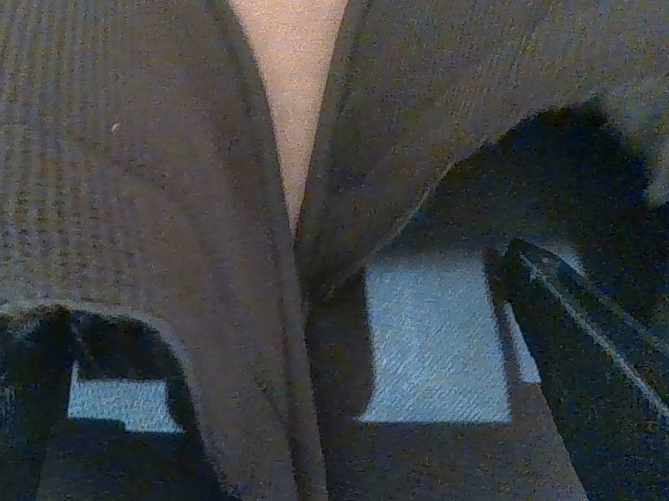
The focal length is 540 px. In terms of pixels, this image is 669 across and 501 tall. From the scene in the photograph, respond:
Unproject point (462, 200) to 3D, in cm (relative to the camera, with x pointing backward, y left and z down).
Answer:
(-11.4, -2.5, -1.0)

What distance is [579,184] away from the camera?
11.5 centimetres

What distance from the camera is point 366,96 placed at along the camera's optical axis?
14.1 centimetres

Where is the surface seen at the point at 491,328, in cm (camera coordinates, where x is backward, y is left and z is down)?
(-11.1, -3.0, 1.5)

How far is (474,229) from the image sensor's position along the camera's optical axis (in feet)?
0.374

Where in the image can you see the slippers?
[38, 178]

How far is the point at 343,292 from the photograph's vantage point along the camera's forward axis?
11.8cm

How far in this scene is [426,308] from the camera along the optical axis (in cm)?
11.1

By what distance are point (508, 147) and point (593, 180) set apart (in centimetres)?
1.7

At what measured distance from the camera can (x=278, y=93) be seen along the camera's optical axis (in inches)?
5.79

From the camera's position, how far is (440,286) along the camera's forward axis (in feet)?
0.368

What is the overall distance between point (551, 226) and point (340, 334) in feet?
0.155

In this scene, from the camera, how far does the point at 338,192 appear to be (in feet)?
0.400

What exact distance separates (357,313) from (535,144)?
0.162 ft

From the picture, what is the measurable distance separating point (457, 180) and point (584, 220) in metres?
0.025
